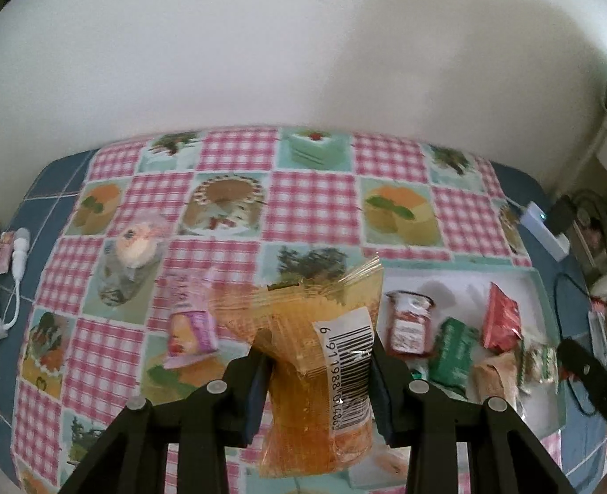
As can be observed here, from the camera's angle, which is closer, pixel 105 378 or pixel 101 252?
pixel 105 378

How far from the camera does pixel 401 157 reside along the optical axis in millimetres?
410

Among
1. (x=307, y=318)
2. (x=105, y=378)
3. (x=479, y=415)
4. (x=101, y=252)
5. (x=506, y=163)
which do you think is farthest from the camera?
(x=506, y=163)

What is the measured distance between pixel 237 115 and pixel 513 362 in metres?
0.55

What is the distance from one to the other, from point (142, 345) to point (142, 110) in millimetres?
434

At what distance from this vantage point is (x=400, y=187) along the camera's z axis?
38.4 centimetres

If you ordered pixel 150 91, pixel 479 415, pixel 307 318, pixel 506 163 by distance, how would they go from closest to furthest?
pixel 479 415 < pixel 307 318 < pixel 150 91 < pixel 506 163

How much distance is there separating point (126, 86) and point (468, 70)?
2.011 feet

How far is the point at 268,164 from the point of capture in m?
0.40

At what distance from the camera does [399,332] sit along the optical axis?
0.24 m

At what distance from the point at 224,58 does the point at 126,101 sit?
0.736 feet

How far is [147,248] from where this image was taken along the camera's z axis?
28.8 centimetres

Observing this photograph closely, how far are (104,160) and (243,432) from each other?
543 mm

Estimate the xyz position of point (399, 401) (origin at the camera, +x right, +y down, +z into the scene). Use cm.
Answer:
(2.9, 4.6, 6.9)

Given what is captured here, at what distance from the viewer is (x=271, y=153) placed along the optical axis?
0.40 metres

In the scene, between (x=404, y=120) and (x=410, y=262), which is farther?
(x=404, y=120)

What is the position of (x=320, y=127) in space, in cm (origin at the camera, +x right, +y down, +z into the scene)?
(2.8, -21.3, 45.1)

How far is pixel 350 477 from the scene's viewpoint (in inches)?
7.16

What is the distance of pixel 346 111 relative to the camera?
426 millimetres

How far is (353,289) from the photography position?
0.340ft

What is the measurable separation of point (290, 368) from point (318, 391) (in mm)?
14

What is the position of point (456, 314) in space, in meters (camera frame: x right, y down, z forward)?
(0.180, 0.077, 0.277)

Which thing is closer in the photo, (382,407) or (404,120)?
(382,407)
